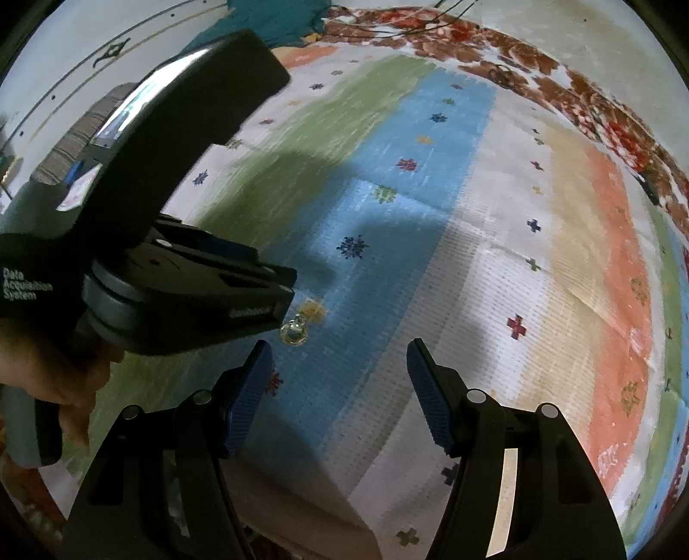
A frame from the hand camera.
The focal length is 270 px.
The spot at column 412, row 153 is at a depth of 24.8 cm.
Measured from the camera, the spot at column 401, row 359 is 16.6 cm away.
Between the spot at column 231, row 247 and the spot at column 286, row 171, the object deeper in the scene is the spot at column 286, row 171.
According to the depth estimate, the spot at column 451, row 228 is 20.4 cm from the camera.
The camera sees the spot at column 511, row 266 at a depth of 18.6 cm.
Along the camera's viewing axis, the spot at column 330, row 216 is 21.6 cm out.
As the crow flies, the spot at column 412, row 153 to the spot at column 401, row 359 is 20.5 cm.
